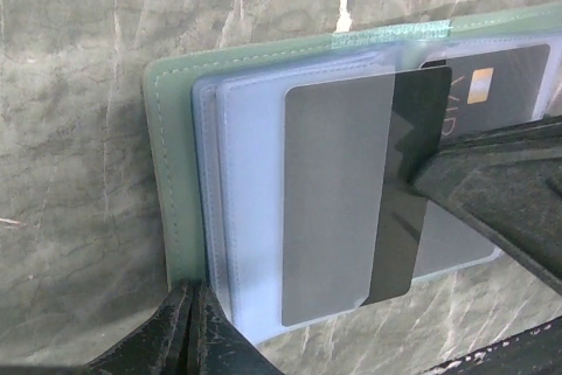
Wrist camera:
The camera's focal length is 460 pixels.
the black VIP card seen at column 421, row 91 L/R of the fingertips: Right
remaining stroke from the gripper tips to the black VIP card seen at column 421, row 91: 44 mm
